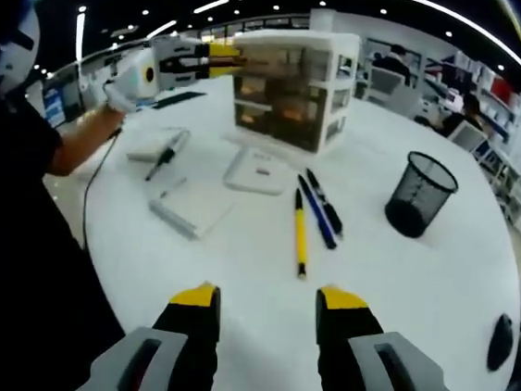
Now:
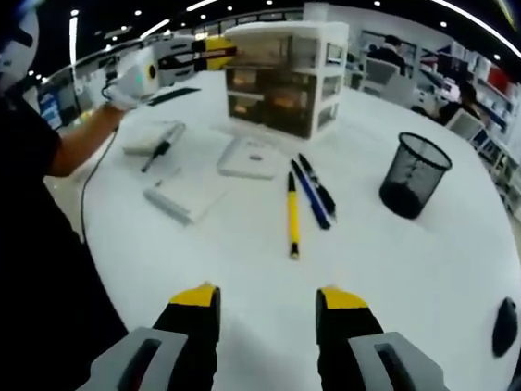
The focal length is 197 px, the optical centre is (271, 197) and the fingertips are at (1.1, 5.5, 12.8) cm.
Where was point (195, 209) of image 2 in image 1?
[200, 224]
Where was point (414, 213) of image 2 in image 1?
[418, 232]
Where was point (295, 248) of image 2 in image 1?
[302, 269]
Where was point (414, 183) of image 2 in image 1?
[419, 201]
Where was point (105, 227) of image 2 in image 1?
[108, 236]
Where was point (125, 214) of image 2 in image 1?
[128, 224]
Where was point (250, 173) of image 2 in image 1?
[257, 188]
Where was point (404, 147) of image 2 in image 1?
[412, 168]
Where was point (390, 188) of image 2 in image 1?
[395, 205]
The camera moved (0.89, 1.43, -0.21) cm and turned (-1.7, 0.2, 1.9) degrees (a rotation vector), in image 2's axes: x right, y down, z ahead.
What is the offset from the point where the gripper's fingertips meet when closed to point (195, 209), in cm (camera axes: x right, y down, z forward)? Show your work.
Match in image 1: (200, 224)
Lens distortion: too large to triangulate
Depth by eye ≈ 23.6 cm
Right of the camera ≈ -9.7 cm
Down from the camera ≈ 1.4 cm
Offset = (right, down, depth) − fingertips = (-9.7, 1.4, 23.6) − (1.1, 5.5, 12.8) = (-10.8, -4.1, 10.8) cm
Would closing now pinch that exact spot? no
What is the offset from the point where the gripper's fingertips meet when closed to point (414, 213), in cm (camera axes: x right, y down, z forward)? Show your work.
Match in image 1: (418, 232)
Lens distortion: too large to triangulate
Depth by eye ≈ 22.7 cm
Right of the camera ≈ 20.5 cm
Down from the camera ≈ 2.2 cm
Offset = (right, down, depth) − fingertips = (20.5, 2.2, 22.7) − (1.1, 5.5, 12.8) = (19.4, -3.3, 9.9) cm
Would closing now pinch that exact spot? no
